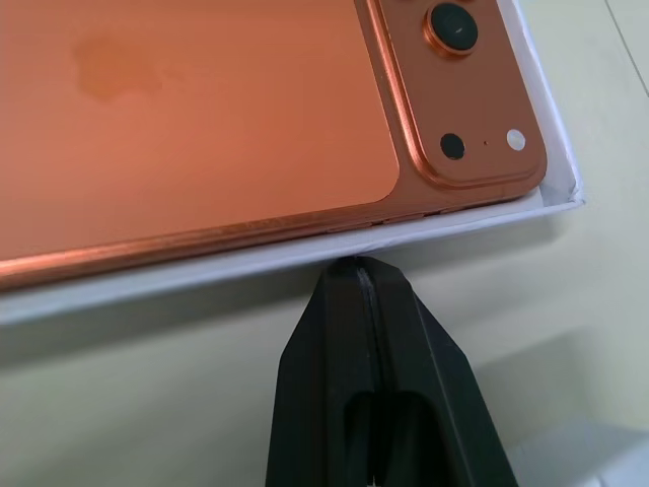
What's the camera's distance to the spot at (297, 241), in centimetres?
Looking through the camera, the spot at (297, 241) is about 8.5 cm away.
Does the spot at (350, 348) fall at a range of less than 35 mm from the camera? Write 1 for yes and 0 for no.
0
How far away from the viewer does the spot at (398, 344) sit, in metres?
From where the picture was taken, the spot at (398, 344) is about 0.064 m away.
